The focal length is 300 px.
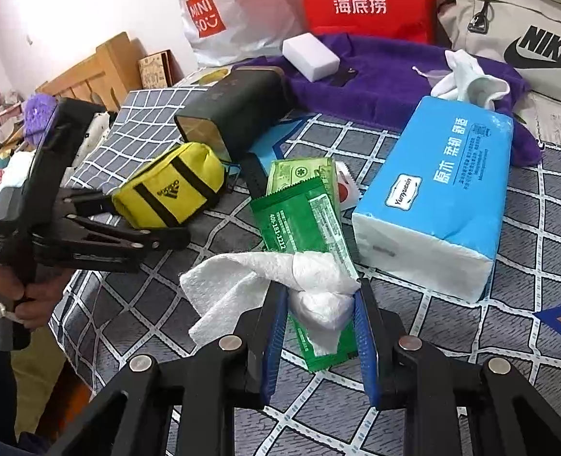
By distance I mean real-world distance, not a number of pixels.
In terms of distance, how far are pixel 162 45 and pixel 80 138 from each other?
35.04 inches

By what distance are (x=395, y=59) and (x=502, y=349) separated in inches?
17.21

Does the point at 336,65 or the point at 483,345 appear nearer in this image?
the point at 483,345

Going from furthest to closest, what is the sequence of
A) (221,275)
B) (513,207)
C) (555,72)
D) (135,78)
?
1. (135,78)
2. (555,72)
3. (513,207)
4. (221,275)

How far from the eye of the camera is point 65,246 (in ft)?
0.51

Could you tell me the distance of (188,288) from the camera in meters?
0.14

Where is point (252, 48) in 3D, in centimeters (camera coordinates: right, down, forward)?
(-6.3, -33.9, 49.3)

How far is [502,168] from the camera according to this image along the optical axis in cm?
15.2

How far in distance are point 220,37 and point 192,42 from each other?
10.3 cm

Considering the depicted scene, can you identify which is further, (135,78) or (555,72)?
(135,78)

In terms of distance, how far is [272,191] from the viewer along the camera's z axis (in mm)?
229

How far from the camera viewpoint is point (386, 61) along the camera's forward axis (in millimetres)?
395

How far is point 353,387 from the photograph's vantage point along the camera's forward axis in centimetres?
15.3

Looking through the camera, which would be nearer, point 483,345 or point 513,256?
point 483,345

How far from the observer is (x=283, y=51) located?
406 millimetres

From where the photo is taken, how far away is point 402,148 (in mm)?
189

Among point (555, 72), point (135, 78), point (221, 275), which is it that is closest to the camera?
point (221, 275)

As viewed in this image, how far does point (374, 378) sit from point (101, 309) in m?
0.26

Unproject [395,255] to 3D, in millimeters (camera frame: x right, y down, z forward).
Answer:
(70, 17, 172)

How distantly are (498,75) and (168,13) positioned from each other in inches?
34.87

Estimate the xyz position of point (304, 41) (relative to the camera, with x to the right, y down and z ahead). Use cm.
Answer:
(2.8, -28.3, 38.7)

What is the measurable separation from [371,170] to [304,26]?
16.84 inches

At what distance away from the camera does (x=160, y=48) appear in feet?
2.67
